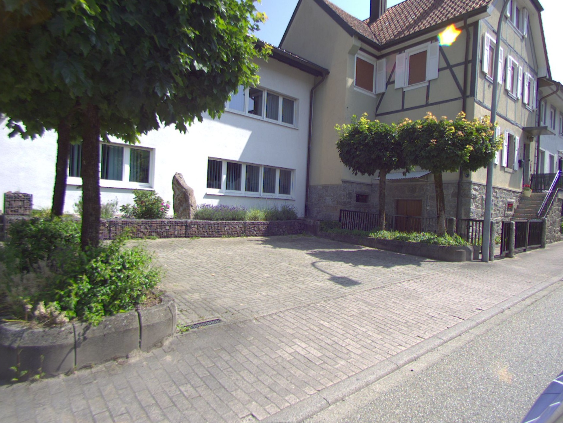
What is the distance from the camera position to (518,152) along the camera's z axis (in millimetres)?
14488

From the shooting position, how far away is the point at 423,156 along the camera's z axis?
335 inches

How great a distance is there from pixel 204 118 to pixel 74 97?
1.91 metres

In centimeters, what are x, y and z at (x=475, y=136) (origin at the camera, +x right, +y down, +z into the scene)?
(471, -174, 841)

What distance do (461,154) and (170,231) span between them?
761 centimetres

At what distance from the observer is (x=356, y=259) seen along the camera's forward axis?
8.17 m

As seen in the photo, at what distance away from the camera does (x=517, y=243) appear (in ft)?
34.0

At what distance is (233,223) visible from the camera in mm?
10899

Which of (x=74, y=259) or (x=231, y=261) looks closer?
(x=74, y=259)

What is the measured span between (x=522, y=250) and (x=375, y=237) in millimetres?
5276

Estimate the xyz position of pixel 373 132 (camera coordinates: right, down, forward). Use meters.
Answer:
(2.69, -2.22, 10.17)

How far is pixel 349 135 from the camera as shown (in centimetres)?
1085

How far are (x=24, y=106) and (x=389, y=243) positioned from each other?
346 inches

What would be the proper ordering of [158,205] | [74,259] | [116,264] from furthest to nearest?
[158,205] > [116,264] > [74,259]

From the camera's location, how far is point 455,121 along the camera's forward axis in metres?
12.1

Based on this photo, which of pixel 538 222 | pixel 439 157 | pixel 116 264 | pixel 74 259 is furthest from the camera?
pixel 538 222

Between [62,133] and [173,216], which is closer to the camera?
[62,133]

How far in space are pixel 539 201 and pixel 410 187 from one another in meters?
5.83

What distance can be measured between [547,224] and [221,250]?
1172cm

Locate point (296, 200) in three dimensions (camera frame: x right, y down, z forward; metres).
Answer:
(0.63, -0.44, 14.74)

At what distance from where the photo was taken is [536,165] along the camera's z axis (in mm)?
16302

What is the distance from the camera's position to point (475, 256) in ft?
29.7

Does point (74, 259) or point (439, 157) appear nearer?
point (74, 259)
